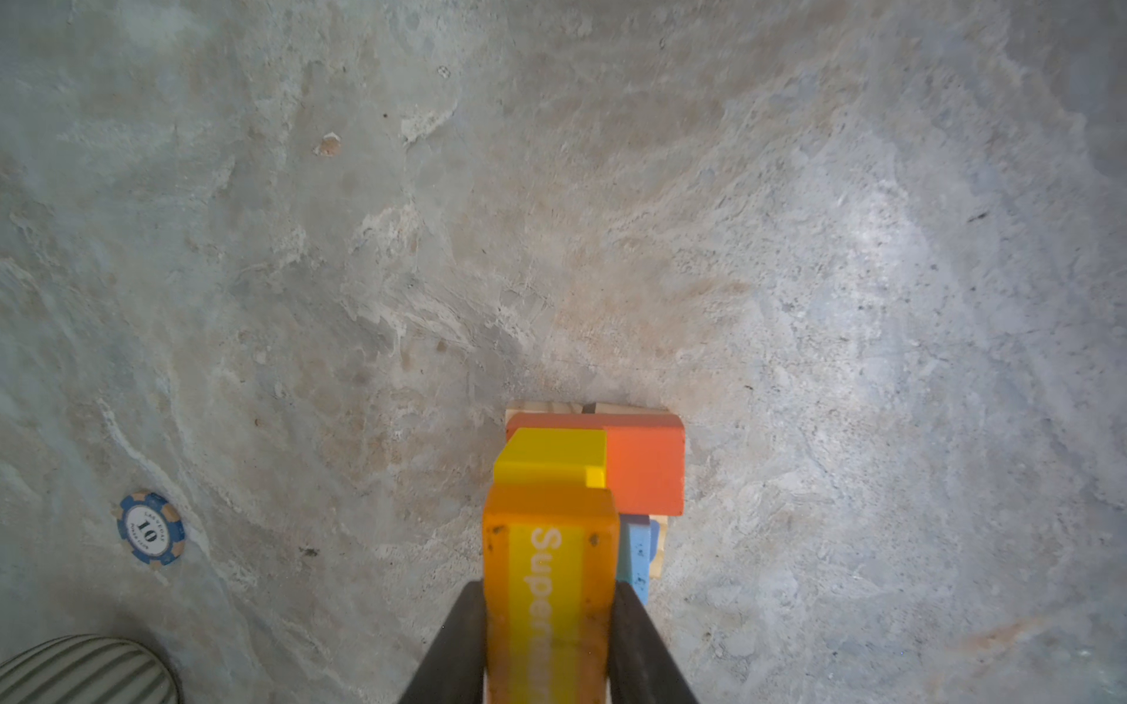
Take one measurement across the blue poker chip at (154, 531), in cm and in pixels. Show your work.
True span ≈ 4.0 cm
Endpoints: (128, 495), (174, 559)
Span in the image = sqrt((174 - 128)^2 + (559 - 495)^2) = 79 px
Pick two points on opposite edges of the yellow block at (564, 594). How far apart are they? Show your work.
True span ≈ 2.6 cm
Endpoints: (485, 594), (613, 594)
Span in the image = 613 - 485 = 128 px
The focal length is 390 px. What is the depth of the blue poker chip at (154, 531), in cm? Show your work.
Depth = focal length * true span / span in the image = 390 * 4.0 / 79 = 19.7 cm
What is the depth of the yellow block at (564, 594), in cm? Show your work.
Depth = focal length * true span / span in the image = 390 * 2.6 / 128 = 7.9 cm
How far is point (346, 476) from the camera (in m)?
0.187
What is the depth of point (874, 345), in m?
0.140
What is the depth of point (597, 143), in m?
0.143
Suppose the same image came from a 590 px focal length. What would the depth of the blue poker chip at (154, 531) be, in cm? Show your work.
Depth = focal length * true span / span in the image = 590 * 4.0 / 79 = 29.9 cm
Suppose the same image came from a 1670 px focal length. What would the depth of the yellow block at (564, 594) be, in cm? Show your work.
Depth = focal length * true span / span in the image = 1670 * 2.6 / 128 = 33.9 cm
